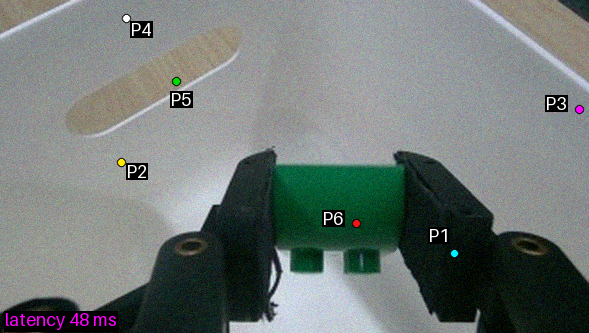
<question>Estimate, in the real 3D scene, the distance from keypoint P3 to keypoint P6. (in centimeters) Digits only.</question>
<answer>7.8</answer>
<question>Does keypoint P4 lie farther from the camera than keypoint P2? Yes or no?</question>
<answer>no</answer>
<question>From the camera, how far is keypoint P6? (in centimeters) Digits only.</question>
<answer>8.7</answer>
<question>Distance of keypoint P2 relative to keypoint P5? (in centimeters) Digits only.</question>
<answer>11.8</answer>
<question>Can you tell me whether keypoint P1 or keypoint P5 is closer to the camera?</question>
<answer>keypoint P1</answer>
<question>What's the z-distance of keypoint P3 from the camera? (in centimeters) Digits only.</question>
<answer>10.9</answer>
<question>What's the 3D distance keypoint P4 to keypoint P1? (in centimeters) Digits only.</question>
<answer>13.1</answer>
